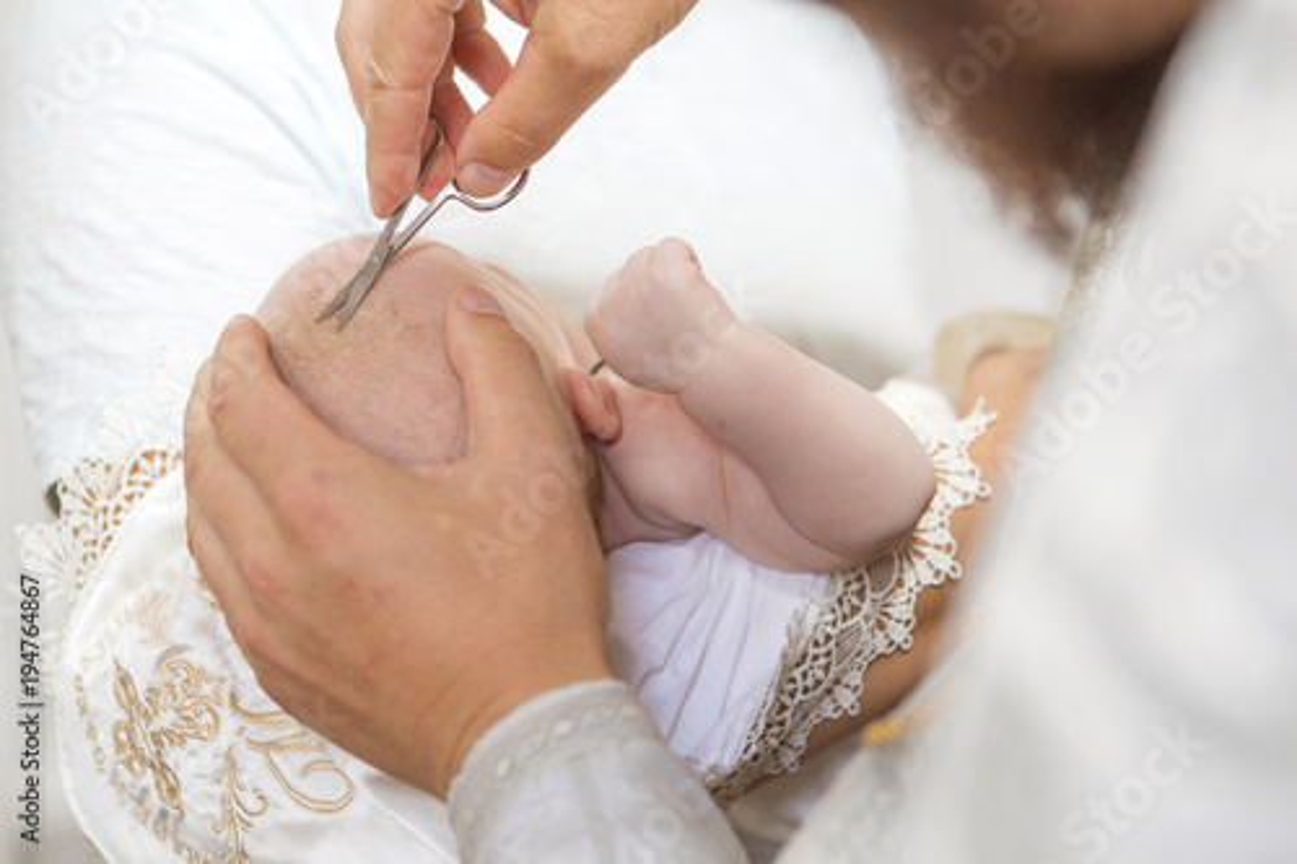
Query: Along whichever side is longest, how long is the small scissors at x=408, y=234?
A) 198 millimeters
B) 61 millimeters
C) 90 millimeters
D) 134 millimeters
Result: C)
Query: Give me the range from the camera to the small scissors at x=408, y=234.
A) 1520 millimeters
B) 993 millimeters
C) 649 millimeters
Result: C)
